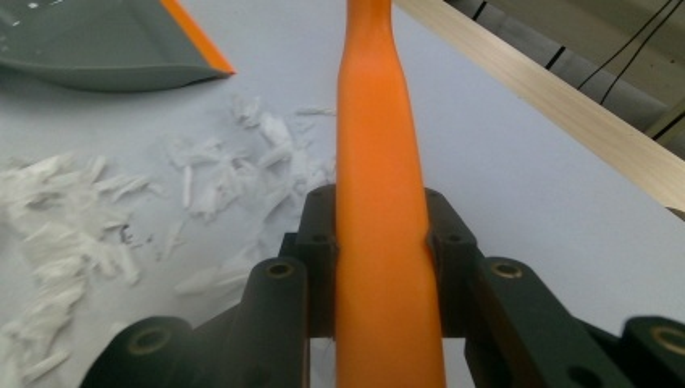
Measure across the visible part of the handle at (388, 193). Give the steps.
Physical span ≈ 2.2 cm
Opposite edges: (335, 196), (424, 192)
Apparent span = √((424 − 335)² + (196 − 192)²) = 89 px
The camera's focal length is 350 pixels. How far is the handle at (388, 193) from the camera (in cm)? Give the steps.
Distance from the camera = focal length × physical span / apparent span = 350 × 2.2 / 89 = 8.7 cm
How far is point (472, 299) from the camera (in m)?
0.07
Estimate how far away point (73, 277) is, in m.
0.17
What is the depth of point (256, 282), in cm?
6.9
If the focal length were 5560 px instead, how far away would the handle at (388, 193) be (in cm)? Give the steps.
Distance from the camera = focal length × physical span / apparent span = 5560 × 2.2 / 89 = 137.4 cm
